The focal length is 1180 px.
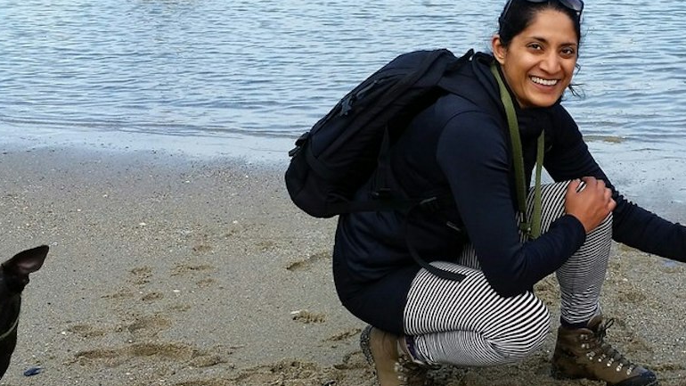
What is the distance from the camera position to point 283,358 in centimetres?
480

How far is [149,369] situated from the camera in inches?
186

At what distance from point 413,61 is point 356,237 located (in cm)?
71

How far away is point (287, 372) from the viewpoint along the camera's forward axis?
464 cm

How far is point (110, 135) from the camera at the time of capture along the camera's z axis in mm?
9146

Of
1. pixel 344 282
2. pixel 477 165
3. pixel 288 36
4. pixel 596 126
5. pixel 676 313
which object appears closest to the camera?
pixel 477 165

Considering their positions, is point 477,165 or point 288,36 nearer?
point 477,165

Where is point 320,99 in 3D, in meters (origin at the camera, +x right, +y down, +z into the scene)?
(-0.19, -0.84, 10.70)

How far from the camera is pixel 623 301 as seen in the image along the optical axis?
5244 mm

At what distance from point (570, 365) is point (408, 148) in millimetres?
1171

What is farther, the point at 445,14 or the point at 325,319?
the point at 445,14

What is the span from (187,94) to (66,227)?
450 cm

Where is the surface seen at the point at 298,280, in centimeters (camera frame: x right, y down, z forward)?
(-21, 41, 569)

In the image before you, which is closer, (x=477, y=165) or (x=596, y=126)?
(x=477, y=165)

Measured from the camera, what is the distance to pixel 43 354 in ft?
16.2

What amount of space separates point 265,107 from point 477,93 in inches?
268

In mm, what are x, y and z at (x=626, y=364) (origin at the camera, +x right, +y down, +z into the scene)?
(1058, 639, 4337)

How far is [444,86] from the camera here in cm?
370

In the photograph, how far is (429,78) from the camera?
369 cm

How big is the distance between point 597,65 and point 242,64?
365 cm

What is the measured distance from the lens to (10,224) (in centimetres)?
676

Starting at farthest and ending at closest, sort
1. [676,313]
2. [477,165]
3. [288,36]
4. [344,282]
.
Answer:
[288,36]
[676,313]
[344,282]
[477,165]

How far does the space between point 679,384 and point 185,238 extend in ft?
9.58
